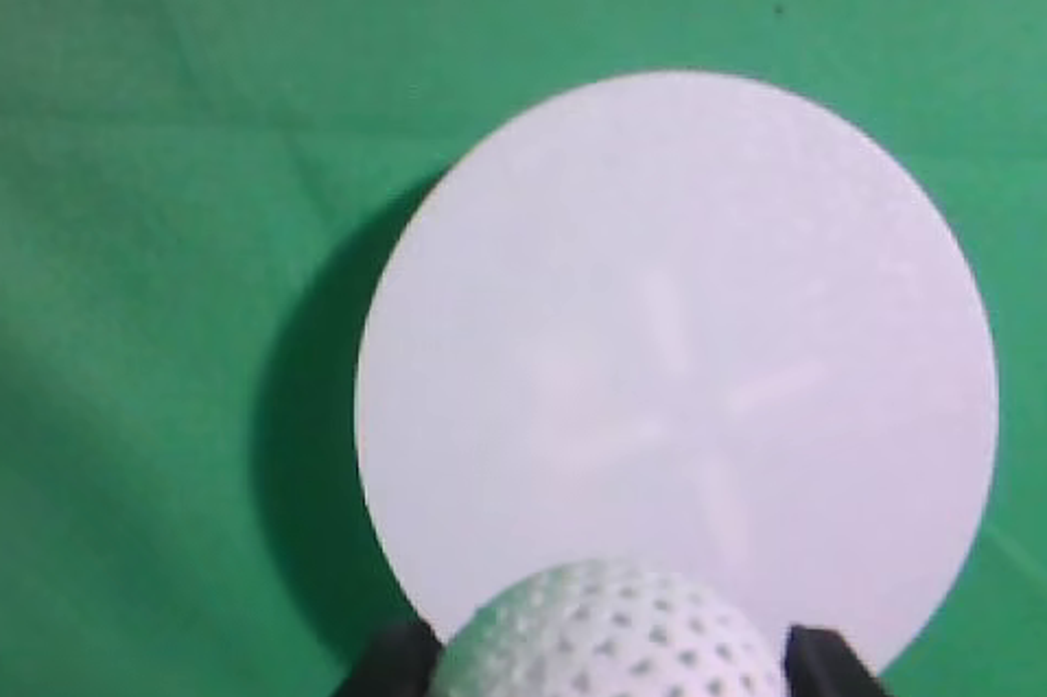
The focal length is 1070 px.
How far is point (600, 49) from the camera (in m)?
0.206
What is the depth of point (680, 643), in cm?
10.1
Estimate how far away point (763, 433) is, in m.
0.200
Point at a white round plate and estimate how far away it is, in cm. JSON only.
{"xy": [676, 331], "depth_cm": 19.8}
